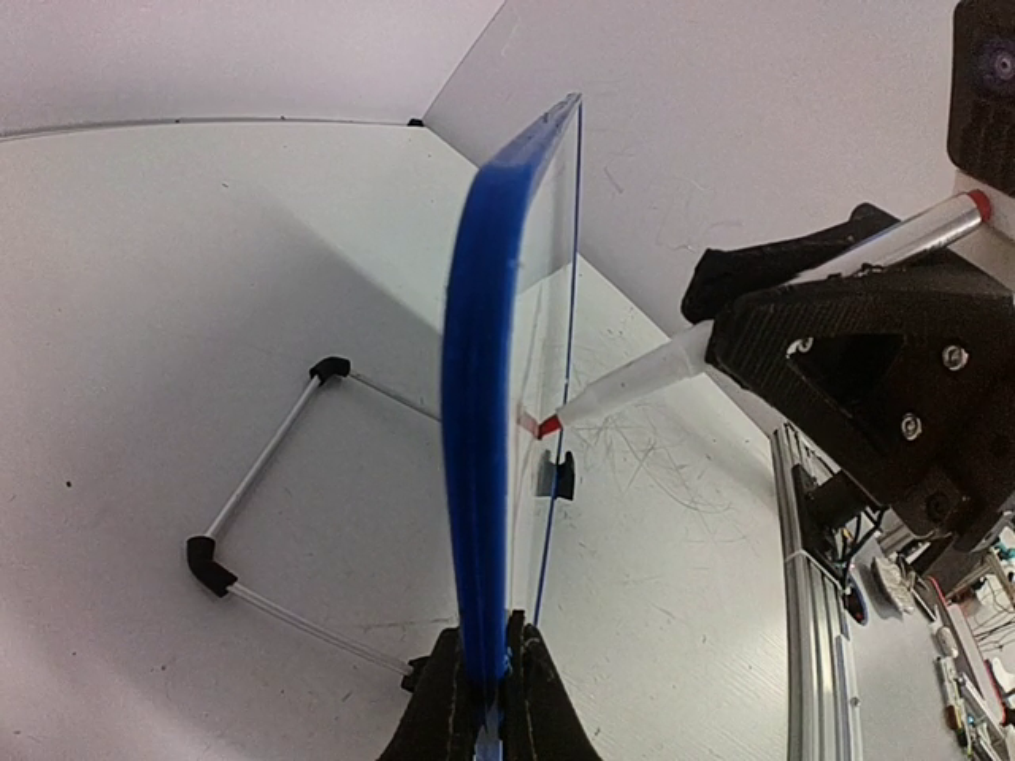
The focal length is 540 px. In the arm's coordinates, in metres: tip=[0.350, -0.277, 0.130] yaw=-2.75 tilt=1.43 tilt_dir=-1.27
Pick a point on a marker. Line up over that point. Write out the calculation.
Marker: at (946, 222)
Where the gripper would land: (305, 751)
Offset right in the picture ≈ 0.058 m
Offset up in the picture ≈ 0.057 m
Picture right, in the arm's axes = (cos(yaw), sin(yaw)) = (cos(-2.75), sin(-2.75)) = (-0.924, -0.382)
Picture up, in the arm's axes = (-sin(yaw), cos(yaw)) = (0.382, -0.924)
Move = offset right · picture right + offset up · picture up = 0.058 · (-0.924, -0.382) + 0.057 · (0.382, -0.924) = (-0.032, -0.075) m
New position = tip + move = (0.350, -0.277) + (-0.032, -0.075) = (0.318, -0.352) m
Distance to move = √((-0.032)² + (-0.075)²) = 0.082 m
Lined up already (within 0.02 m)? 0.082 ≥ 0.02, so no
